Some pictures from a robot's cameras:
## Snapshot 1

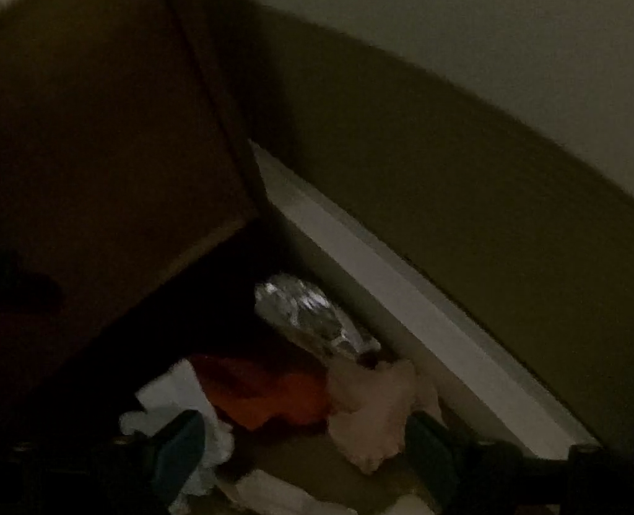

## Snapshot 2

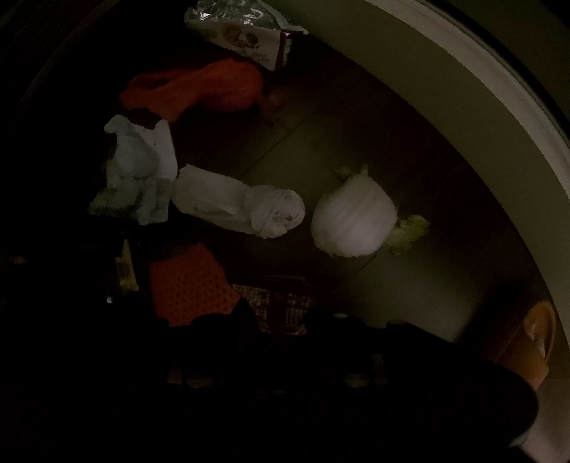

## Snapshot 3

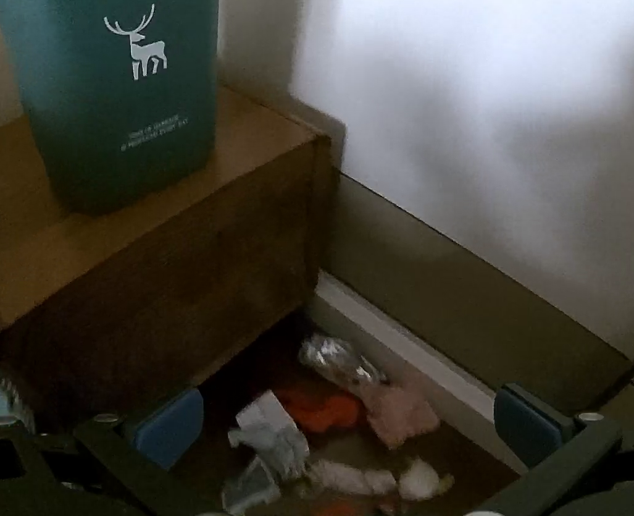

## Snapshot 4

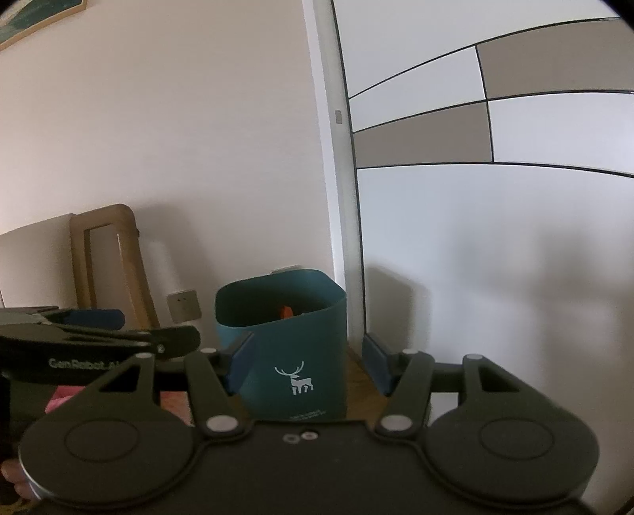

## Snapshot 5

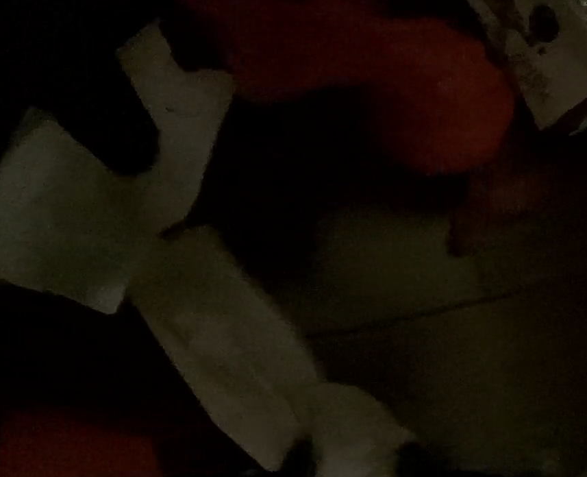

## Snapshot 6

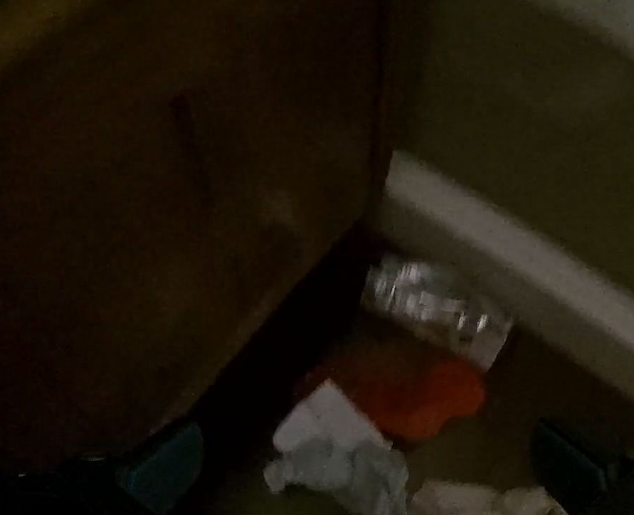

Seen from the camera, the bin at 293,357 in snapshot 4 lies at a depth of 44.6 centimeters.
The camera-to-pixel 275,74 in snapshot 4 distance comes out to 65.9 centimeters.
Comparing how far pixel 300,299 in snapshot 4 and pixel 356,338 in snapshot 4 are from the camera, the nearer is pixel 300,299 in snapshot 4.
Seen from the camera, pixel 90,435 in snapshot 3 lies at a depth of 8.6 centimeters.
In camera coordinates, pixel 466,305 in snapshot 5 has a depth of 16.9 centimeters.
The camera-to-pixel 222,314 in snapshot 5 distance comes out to 17.9 centimeters.
